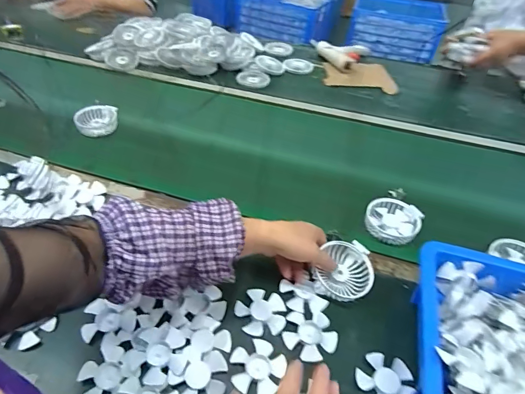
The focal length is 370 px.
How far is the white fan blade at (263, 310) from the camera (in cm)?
53.0
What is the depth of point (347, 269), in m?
0.555
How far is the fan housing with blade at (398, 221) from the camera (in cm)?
66.2
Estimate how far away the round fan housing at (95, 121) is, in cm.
85.2
